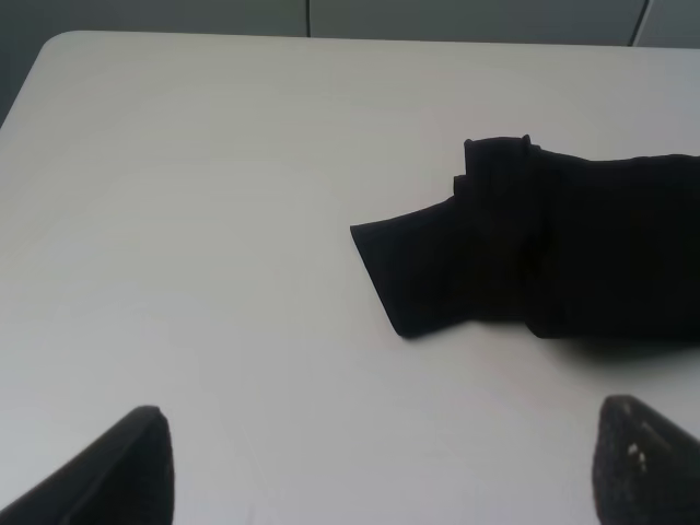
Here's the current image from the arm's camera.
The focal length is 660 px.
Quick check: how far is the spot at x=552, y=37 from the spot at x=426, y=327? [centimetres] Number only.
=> 50.2
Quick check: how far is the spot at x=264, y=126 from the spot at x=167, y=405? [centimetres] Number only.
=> 27.8
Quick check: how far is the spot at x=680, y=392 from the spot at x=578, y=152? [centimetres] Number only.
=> 24.2
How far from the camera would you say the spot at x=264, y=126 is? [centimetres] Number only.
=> 59.7
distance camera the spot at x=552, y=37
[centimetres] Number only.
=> 80.4
